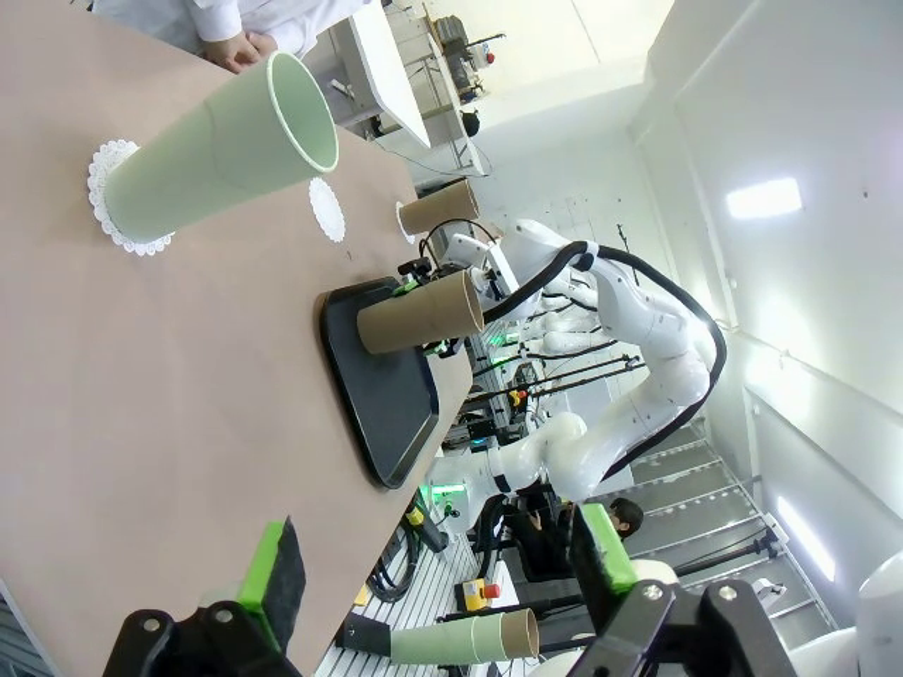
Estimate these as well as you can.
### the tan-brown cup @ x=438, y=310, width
3 inches or so.

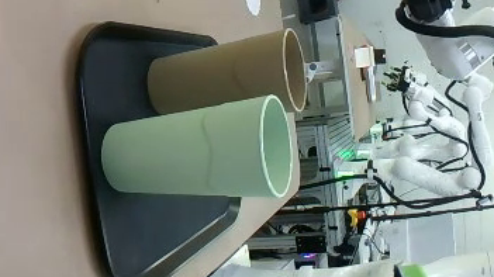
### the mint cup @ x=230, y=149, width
3 inches or so.

